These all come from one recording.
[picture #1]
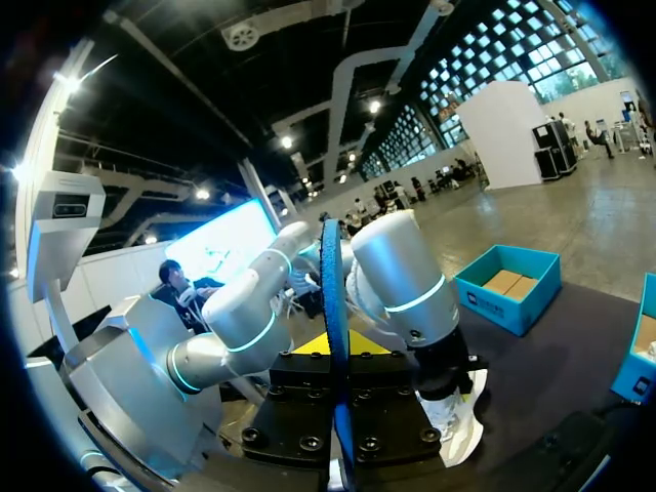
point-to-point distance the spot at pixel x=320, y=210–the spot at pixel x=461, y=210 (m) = 4.27
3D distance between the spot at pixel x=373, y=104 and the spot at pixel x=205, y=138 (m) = 5.04
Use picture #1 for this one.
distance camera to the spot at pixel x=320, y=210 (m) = 6.80
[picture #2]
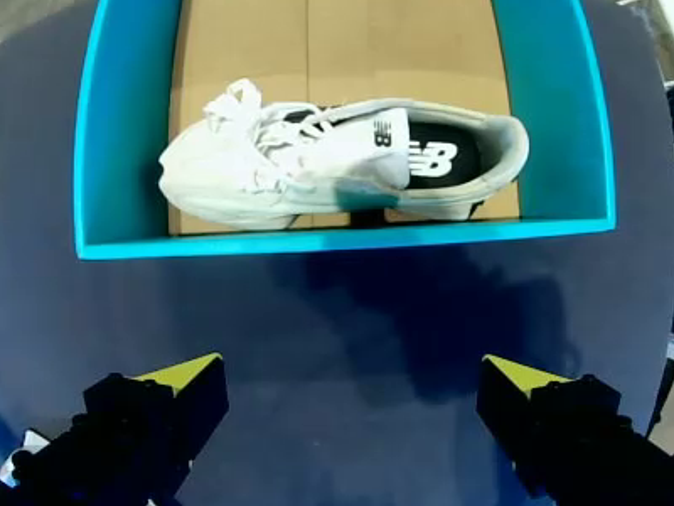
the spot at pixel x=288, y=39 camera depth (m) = 0.31
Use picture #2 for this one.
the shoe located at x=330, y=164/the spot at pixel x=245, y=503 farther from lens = spot at pixel x=245, y=503
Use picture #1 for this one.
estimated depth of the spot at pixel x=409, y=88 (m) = 5.37
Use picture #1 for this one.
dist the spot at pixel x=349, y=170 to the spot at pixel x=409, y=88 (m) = 3.67
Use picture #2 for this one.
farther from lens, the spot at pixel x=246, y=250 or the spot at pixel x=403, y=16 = spot at pixel x=403, y=16
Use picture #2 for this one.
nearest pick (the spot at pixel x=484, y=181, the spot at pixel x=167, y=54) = spot at pixel x=484, y=181
